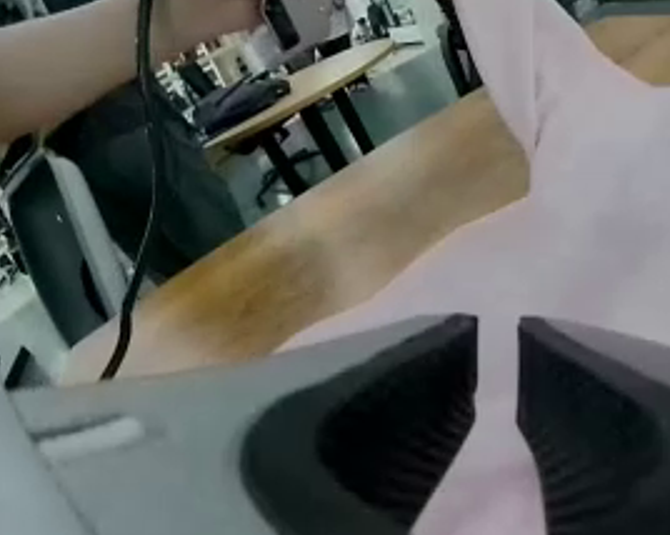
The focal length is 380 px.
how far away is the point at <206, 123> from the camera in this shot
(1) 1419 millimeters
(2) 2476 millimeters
1
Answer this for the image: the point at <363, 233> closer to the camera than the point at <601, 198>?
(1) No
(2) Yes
1
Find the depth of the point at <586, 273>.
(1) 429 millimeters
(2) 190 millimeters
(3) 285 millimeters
2
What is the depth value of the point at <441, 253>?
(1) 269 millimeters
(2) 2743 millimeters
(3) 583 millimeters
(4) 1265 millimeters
1
